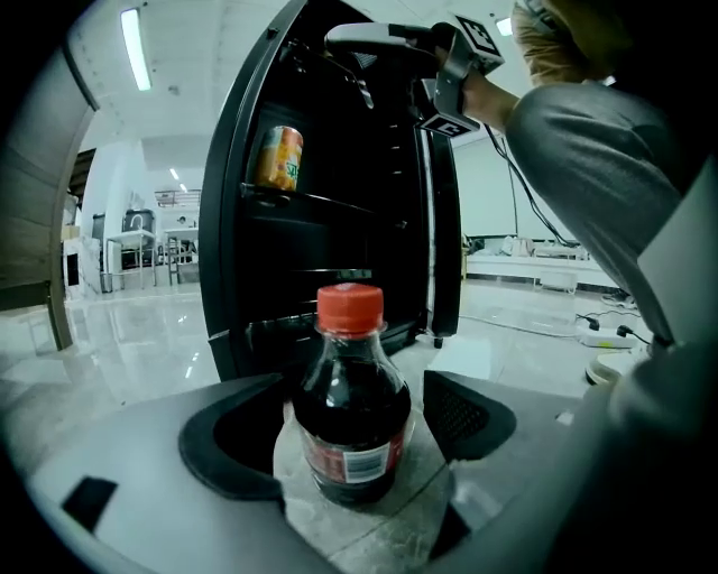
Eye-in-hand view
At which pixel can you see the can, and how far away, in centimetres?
(277, 158), 18.8 centimetres

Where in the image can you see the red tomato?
I'd need a view that shows the red tomato, and this one doesn't.

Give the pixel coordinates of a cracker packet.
I'd need a view that shows the cracker packet, and this one doesn't.

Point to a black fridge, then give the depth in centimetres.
(338, 225), 37.3 centimetres

